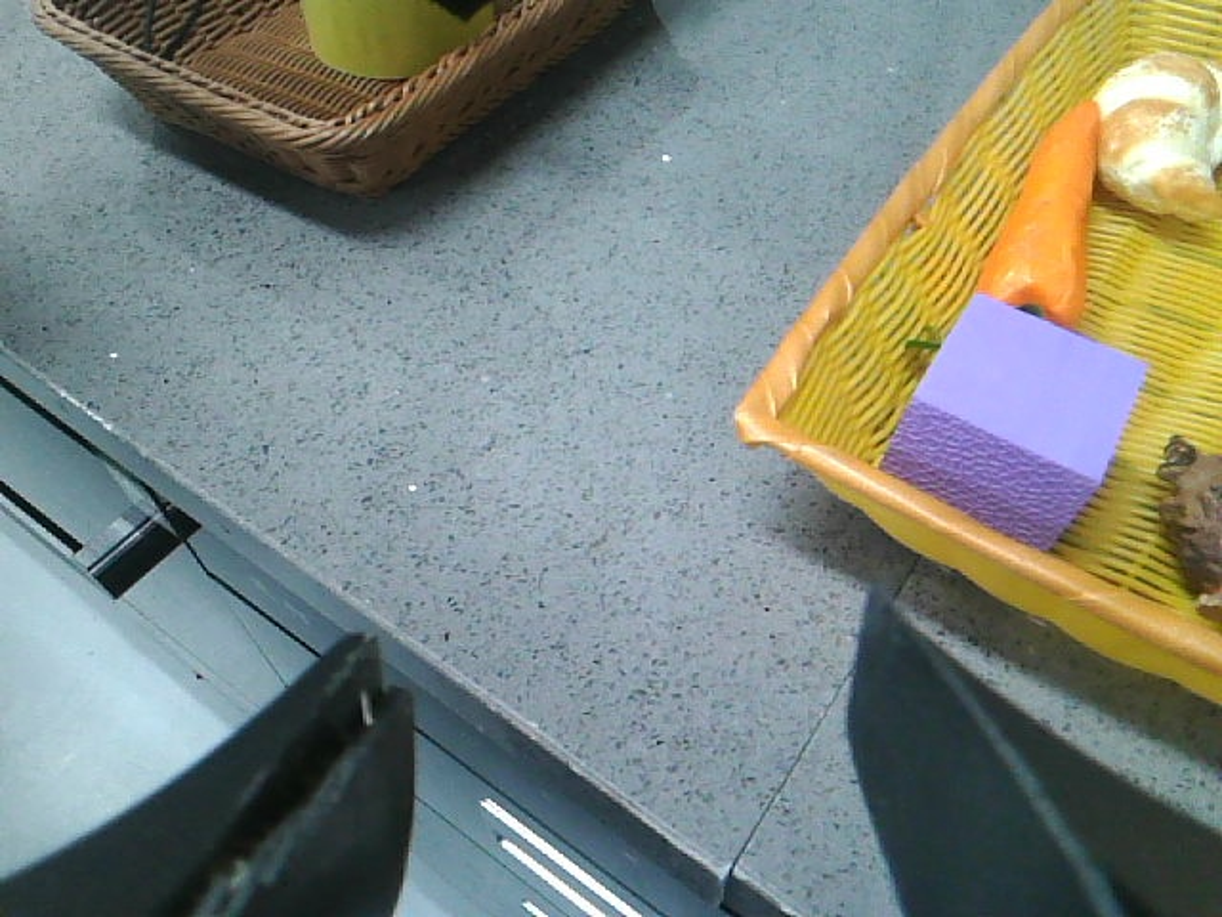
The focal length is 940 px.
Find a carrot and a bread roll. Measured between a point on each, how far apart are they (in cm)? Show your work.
Carrot: at (1037, 258), depth ~ 37.9 cm
Bread roll: at (1159, 144), depth ~ 41.5 cm
Gap in the image plane ~ 9.0 cm
Depth gap = 41.5 - 37.9 = 3.6 cm
Total distance = sqrt(gap in the image plane**2 + depth gap**2) = sqrt(9.0**2 + 3.6**2) = 9.7 cm
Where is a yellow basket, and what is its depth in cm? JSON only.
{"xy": [825, 402], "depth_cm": 33.1}
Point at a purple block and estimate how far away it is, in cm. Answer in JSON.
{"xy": [1012, 425], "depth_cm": 29.3}
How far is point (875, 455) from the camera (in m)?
0.350
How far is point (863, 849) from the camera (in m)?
0.285
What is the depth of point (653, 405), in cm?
39.7
